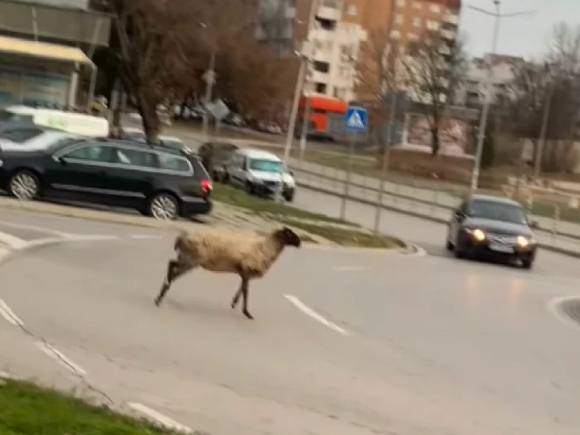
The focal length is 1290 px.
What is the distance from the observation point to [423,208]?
55.9 m

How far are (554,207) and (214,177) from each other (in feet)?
44.1

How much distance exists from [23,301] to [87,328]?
1.57 m

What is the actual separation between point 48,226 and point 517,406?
1349 cm

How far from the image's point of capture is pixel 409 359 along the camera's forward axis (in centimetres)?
1345

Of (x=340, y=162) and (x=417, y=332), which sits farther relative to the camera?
(x=340, y=162)

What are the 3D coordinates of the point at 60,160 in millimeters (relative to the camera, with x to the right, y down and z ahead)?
(-4949, -1228, 27756)

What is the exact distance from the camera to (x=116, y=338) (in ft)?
39.9

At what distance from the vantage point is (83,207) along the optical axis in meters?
28.9

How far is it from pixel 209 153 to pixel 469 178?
21.4m

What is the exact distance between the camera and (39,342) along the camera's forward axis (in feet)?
37.1

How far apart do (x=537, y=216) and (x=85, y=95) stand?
25.1 meters

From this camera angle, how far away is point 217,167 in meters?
51.5

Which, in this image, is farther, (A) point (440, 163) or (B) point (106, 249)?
(A) point (440, 163)

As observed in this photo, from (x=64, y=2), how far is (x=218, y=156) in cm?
858

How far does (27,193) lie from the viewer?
27.5 metres

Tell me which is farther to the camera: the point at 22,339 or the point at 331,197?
the point at 331,197

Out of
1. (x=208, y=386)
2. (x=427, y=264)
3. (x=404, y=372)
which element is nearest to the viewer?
(x=208, y=386)

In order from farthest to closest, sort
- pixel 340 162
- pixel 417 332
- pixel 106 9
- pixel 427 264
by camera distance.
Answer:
1. pixel 340 162
2. pixel 106 9
3. pixel 427 264
4. pixel 417 332

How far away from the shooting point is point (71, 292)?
1519 cm

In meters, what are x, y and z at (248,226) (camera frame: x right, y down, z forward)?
(-0.98, 0.20, 30.28)

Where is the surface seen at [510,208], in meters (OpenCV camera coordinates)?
(5.80, -0.23, 34.05)

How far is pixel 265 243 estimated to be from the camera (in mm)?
14966
